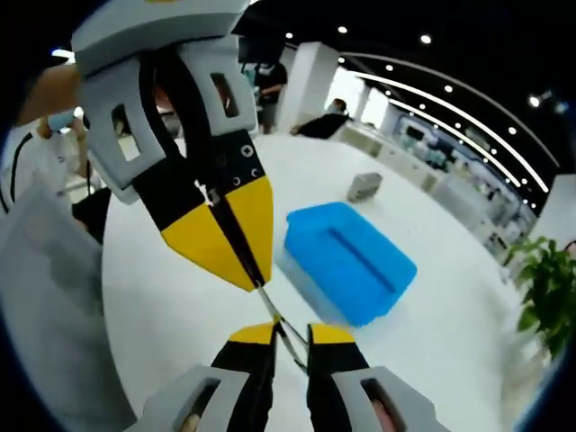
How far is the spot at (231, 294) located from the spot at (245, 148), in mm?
170 millimetres.
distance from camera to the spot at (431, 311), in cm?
23 centimetres.
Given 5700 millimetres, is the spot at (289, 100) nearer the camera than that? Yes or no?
Yes.
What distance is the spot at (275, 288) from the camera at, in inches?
9 inches.
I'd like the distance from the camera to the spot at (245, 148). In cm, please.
7 centimetres.
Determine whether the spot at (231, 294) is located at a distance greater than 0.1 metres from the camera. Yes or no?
Yes.
